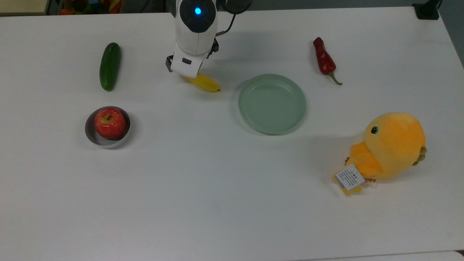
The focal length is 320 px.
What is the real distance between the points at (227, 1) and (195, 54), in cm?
13.7
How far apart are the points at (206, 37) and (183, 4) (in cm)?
7.4
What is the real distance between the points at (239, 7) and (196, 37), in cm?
13.2
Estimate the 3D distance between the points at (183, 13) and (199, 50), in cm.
11.6
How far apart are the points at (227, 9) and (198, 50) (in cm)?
10.6
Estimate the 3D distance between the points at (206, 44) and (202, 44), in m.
0.012
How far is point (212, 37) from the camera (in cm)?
65.4
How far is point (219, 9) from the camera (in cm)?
69.7
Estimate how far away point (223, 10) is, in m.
0.704
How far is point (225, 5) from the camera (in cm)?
68.4
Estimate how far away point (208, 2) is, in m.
0.612
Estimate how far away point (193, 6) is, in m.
0.607
